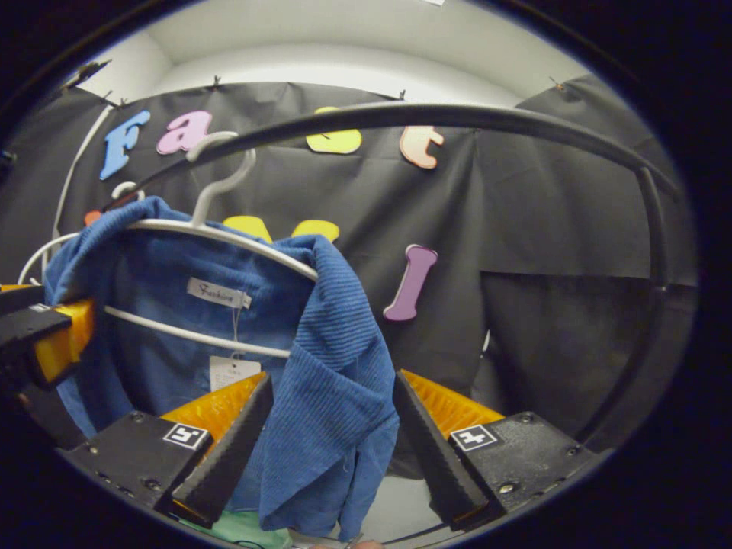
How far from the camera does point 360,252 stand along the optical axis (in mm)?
763

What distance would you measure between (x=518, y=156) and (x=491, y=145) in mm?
212

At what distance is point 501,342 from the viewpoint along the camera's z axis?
717mm

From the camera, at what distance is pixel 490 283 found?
31.16 inches

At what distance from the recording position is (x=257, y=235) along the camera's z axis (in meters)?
0.67

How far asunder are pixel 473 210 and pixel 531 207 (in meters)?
0.28

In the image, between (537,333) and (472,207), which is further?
(472,207)

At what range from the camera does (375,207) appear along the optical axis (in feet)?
2.50

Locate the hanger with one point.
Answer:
(225, 232)

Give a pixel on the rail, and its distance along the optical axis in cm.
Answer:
(415,114), 10.5 cm

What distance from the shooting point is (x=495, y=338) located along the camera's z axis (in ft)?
2.49

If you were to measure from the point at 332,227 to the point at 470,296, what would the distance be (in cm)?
56.4

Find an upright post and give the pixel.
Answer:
(656, 252)

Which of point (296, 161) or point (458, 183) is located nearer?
point (296, 161)

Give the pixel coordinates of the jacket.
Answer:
(332,367)

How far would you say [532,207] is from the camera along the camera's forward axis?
0.62 m

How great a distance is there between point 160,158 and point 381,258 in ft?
2.95

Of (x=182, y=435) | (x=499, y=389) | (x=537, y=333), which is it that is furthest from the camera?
(x=499, y=389)

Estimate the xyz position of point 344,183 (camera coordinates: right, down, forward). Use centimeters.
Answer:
(-6.4, -34.2, 75.0)

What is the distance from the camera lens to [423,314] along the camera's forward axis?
811 mm

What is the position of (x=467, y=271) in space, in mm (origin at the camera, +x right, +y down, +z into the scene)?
(378, -16, 844)
